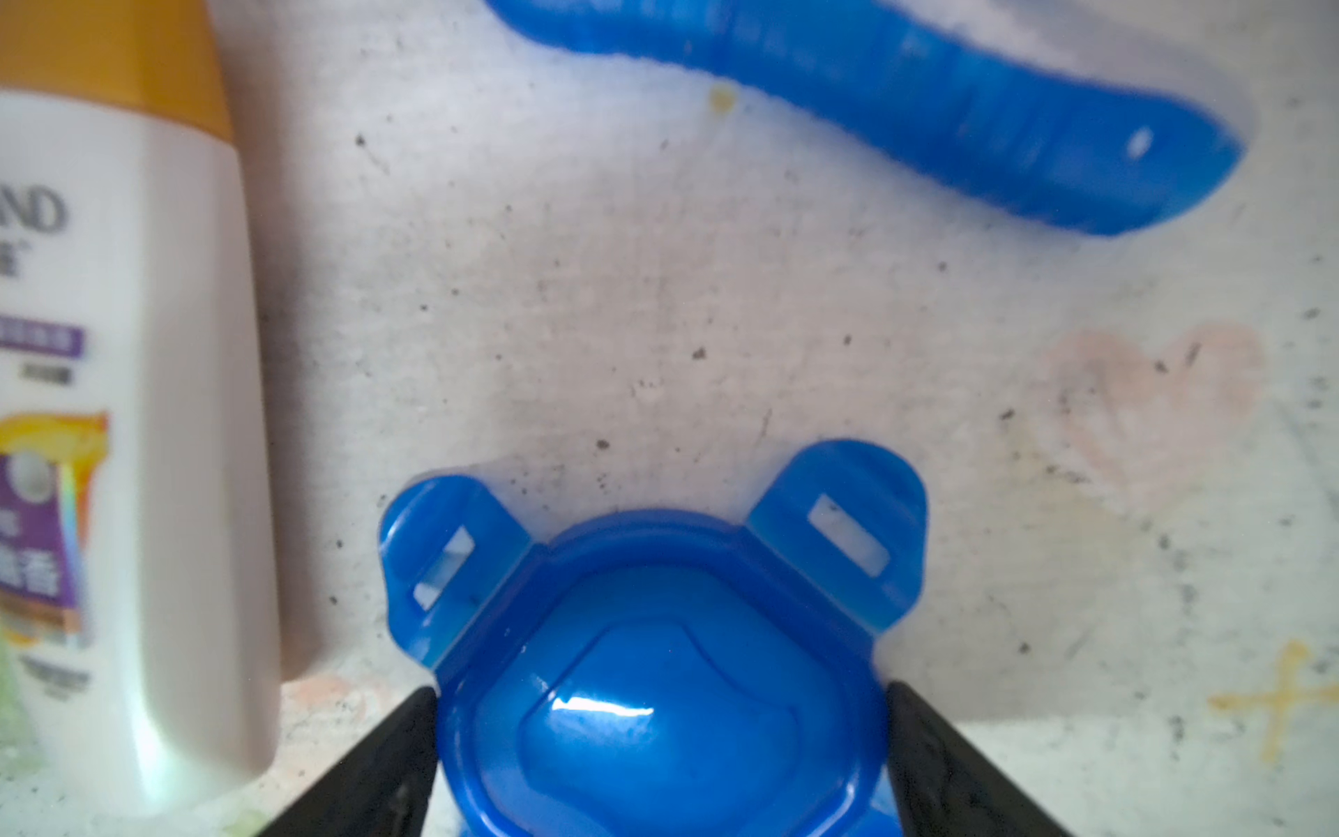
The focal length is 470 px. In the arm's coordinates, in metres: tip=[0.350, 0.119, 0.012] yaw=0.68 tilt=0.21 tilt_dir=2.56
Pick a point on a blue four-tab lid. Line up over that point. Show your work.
Blue four-tab lid: at (651, 638)
Going straight down, the gripper lands at: (659, 705)
Gap right in the image ~ -0.001 m
Gap up in the image ~ 0.020 m
Image right, in the arm's axes = (cos(yaw), sin(yaw)) = (cos(0.68), sin(0.68)) = (0.778, 0.629)
Image up, in the arm's axes = (-sin(yaw), cos(yaw)) = (-0.629, 0.778)
Move = gap right * image right + gap up * image up = -0.001 * (0.778, 0.629) + 0.020 * (-0.629, 0.778) = (-0.013, 0.015) m
Goal = tip + move = (0.350, 0.119) + (-0.013, 0.015) = (0.337, 0.134) m
Distance to move = sqrt((-0.013)**2 + 0.015**2) = 0.01985 m
Lined up to begin with (within 0.02 m)? 0.01985 < 0.02, so yes
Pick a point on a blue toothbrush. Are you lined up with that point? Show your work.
Blue toothbrush: at (906, 116)
Going straight down, the gripper lands at: (659, 705)
Gap right in the image ~ 0.033 m
Gap up in the image ~ 0.096 m
Image right, in the arm's axes = (cos(yaw), sin(yaw)) = (cos(0.68), sin(0.68)) = (0.778, 0.629)
Image up, in the arm's axes = (-sin(yaw), cos(yaw)) = (-0.629, 0.778)
Move = gap right * image right + gap up * image up = 0.033 * (0.778, 0.629) + 0.096 * (-0.629, 0.778) = (-0.035, 0.095) m
Goal = tip + move = (0.350, 0.119) + (-0.035, 0.095) = (0.315, 0.214) m
Distance to move = sqrt((-0.035)**2 + 0.095**2) = 0.101 m
Lined up (within 0.02 m)? 0.101 >= 0.02, so no
